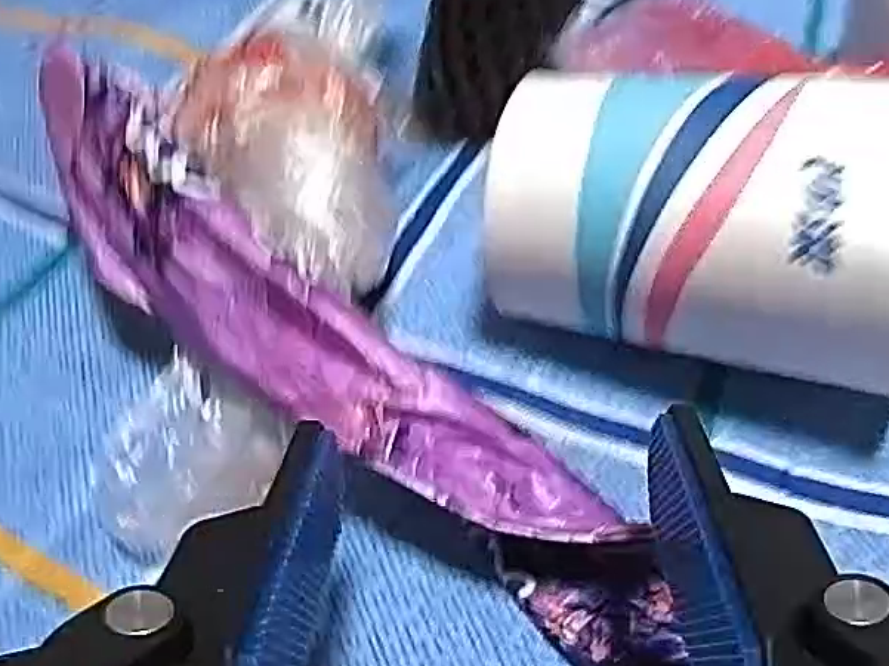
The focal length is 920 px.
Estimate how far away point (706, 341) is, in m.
0.17
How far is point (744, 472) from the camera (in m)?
0.17
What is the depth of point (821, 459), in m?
0.17
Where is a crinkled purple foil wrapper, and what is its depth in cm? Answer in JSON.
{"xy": [163, 236], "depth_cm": 16.6}
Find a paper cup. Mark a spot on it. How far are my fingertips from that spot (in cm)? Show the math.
Where the fingertips would meet: at (492, 461), depth ≈ 12.9 cm
Paper cup: at (746, 222), depth ≈ 15.6 cm
Forward = object depth − fingertip depth = 15.6 − 12.9 = 2.7 cm
Right of the fingertips ≈ 4.5 cm
Down from the fingertips ≈ -3.4 cm
Total distance = √(forward² + right² + down²) = √(2.7² + 4.5² + (-3.4)²) = 6.3 cm
